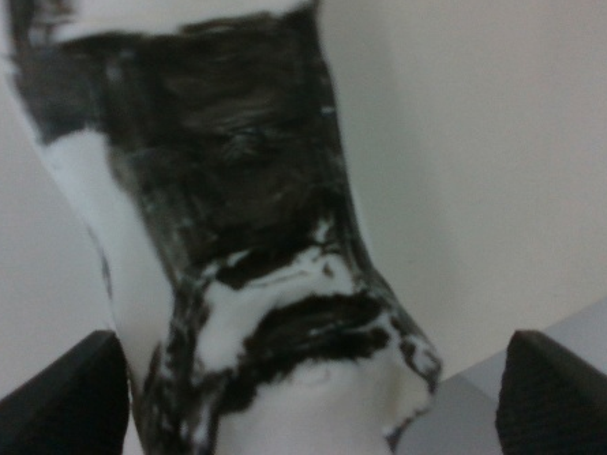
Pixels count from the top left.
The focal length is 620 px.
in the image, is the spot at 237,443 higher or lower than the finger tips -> lower
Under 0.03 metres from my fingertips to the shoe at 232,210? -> no
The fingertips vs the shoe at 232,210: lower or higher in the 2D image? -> lower
